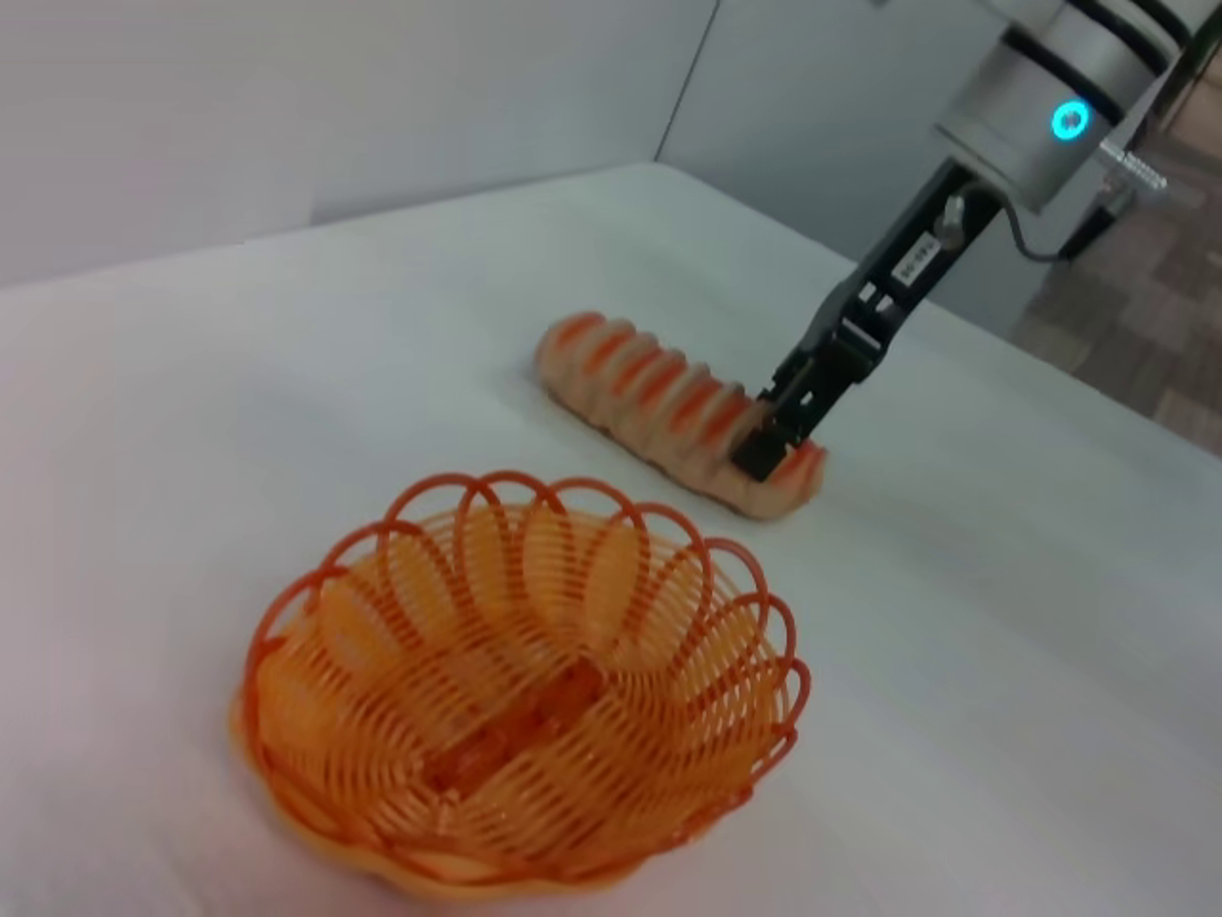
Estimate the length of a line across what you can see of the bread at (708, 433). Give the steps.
Physical span ≈ 13.8 cm
Endpoints: (548, 333), (810, 497)
Span in the image = √((810 − 548)² + (497 − 333)²) = 309 px
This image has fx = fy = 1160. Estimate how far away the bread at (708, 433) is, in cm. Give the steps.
Distance from the camera = focal length × physical span ÷ span in the image = 1160 × 13.8 ÷ 309 = 51.8 cm
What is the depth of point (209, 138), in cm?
50.2
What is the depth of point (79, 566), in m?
0.350
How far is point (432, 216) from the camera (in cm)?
66.1
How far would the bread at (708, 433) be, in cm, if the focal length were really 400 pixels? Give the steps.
Distance from the camera = focal length × physical span ÷ span in the image = 400 × 13.8 ÷ 309 = 17.9 cm
